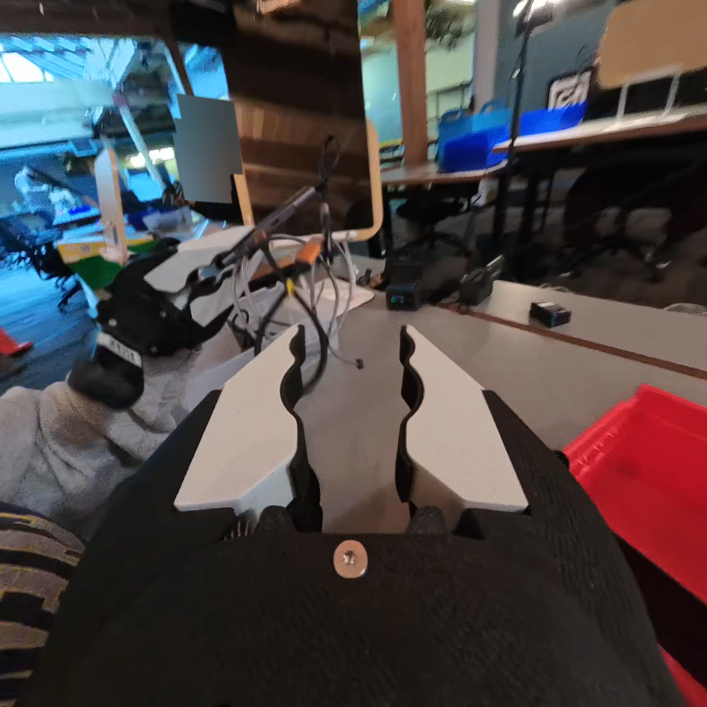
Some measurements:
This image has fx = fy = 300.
Q: Estimate how far point (502,341) lies from point (64,23) in the physical scene.
A. 6903 millimetres
B. 14408 millimetres
A: A. 6903 millimetres
Q: camera to point (182,486) longer than camera to point (50,124)?
A. Yes
B. No
A: B. No
Q: Point (502,341) — depth?
A. 528 millimetres
B. 857 millimetres
A: A. 528 millimetres
Q: Estimate the distance from the camera to point (64,23).
A. 8519 millimetres
B. 3946 millimetres
A: B. 3946 millimetres
Q: In this picture, how far from the camera is point (297,526)?
A. 154 millimetres
B. 34 millimetres
C. 73 millimetres
D. 325 millimetres
A: D. 325 millimetres
Q: How far away does point (112,59) sit from the point where this was shot?
A. 4662 millimetres
B. 7804 millimetres
C. 2785 millimetres
A: A. 4662 millimetres
Q: Need depth of point (239,50) from the camera.
A. 182 millimetres
B. 600 millimetres
C. 331 millimetres
A: B. 600 millimetres
